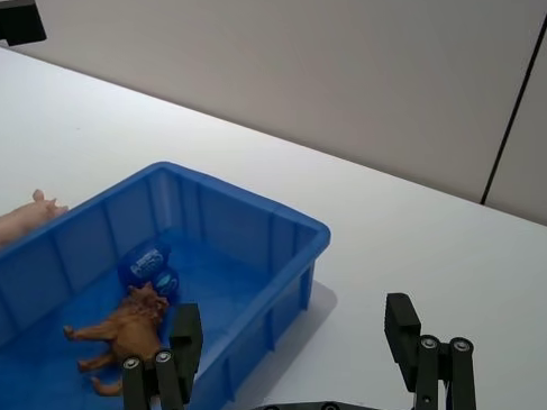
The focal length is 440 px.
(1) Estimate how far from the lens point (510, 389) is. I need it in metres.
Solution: Approximately 0.302 metres
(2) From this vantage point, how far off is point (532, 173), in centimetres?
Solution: Approximately 44.3 centimetres
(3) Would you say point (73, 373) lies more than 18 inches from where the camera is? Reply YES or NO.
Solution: NO
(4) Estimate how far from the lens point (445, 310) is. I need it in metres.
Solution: Approximately 0.360 metres
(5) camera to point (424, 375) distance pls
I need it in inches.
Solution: Approximately 5.5 inches
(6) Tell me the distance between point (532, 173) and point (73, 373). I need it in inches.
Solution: Approximately 17.7 inches
